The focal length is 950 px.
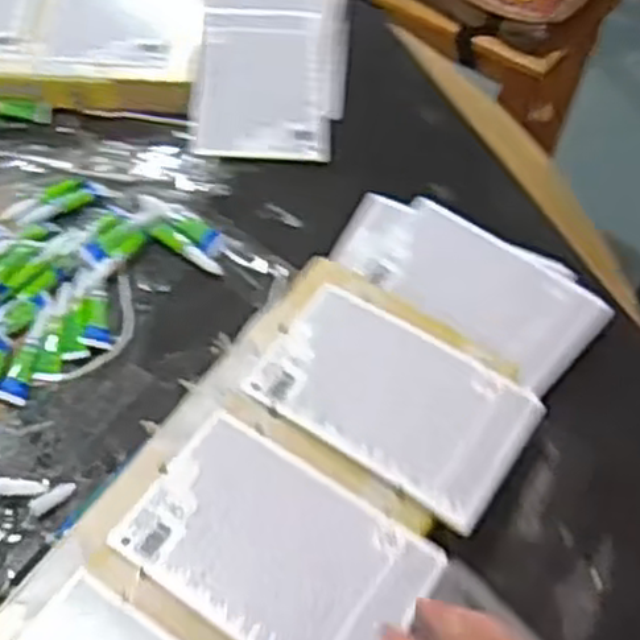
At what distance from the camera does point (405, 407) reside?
25.25 inches

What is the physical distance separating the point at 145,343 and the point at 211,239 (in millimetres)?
108

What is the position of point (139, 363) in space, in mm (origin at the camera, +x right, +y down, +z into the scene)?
(-132, 31, 683)

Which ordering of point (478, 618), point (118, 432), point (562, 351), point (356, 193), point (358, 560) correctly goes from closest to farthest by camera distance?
point (478, 618) → point (358, 560) → point (118, 432) → point (562, 351) → point (356, 193)

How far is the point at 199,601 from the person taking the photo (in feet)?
1.81

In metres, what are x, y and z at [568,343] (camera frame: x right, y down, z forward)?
(0.178, 0.015, 0.722)

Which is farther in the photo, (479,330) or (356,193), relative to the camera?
(356,193)

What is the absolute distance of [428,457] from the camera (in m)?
0.62

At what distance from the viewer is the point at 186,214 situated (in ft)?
2.50

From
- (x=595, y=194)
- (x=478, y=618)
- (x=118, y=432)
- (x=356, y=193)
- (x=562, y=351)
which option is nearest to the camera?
(x=478, y=618)

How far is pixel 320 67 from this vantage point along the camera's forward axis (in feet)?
2.84

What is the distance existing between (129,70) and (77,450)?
14.43 inches

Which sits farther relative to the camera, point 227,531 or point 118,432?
point 118,432

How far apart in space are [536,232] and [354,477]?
0.31m

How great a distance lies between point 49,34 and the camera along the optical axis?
2.742 feet

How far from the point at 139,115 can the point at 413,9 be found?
611mm

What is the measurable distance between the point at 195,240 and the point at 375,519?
0.27m

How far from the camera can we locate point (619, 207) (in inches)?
101.23

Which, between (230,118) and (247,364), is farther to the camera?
(230,118)

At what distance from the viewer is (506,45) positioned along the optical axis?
4.162 ft

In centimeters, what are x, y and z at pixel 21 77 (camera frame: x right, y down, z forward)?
(-26.5, -21.6, 80.7)

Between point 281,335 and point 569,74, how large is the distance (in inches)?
40.47

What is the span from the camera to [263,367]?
64.8cm
